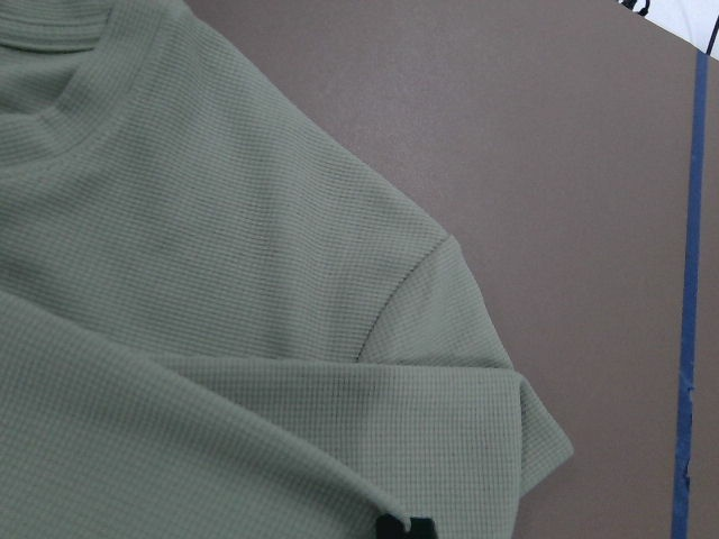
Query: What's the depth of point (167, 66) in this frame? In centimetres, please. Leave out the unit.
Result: 21.2
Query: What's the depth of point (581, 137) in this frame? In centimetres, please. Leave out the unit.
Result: 28.8
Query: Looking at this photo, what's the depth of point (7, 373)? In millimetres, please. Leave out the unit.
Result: 163
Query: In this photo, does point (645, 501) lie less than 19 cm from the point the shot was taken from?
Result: No
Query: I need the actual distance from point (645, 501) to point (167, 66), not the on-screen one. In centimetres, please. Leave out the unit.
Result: 29.1
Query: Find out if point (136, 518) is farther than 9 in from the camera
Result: No
